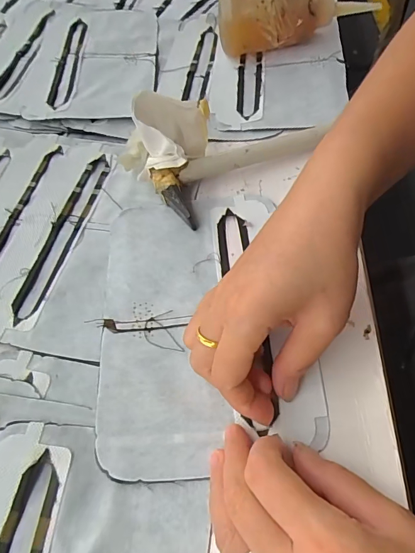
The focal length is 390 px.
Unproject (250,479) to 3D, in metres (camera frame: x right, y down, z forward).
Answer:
(0.018, 0.087, 0.168)

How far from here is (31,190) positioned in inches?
13.33

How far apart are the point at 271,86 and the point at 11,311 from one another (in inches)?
12.09

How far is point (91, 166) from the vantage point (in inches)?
13.62

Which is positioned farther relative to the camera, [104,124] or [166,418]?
[104,124]

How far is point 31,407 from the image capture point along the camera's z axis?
233 mm

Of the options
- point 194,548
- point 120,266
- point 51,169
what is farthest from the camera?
point 51,169

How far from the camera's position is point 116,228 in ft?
1.00

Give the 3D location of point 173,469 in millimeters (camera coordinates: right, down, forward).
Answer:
(-18, 104, 210)

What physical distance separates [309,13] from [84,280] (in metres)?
0.33

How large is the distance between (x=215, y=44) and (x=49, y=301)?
0.34 meters

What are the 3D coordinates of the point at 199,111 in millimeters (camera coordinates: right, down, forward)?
(-6, -130, 307)

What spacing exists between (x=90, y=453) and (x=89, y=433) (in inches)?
0.41

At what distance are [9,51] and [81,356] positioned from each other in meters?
0.38

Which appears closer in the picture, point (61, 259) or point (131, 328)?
point (131, 328)

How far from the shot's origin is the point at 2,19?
0.47m

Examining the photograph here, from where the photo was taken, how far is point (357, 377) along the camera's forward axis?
8.97 inches

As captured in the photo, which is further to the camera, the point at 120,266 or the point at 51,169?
the point at 51,169

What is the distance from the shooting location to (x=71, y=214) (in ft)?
1.05

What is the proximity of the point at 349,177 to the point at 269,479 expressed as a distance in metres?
0.15

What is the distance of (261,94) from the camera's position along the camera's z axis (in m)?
0.37

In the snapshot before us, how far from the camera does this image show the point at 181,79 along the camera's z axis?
403 millimetres

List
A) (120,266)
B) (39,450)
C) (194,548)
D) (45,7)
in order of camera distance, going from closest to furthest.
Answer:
(194,548) < (39,450) < (120,266) < (45,7)
